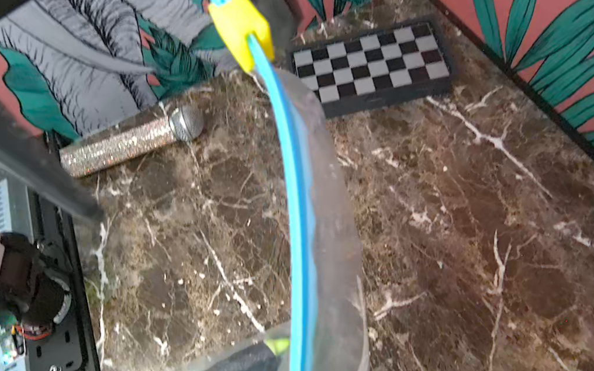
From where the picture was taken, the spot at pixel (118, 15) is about 0.616 m away.
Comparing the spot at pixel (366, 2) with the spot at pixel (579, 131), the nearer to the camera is the spot at pixel (579, 131).
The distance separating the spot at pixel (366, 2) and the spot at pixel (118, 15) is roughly 0.434 m.
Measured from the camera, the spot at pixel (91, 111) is 0.709 m away.
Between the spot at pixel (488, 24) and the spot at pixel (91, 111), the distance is 0.696 m.
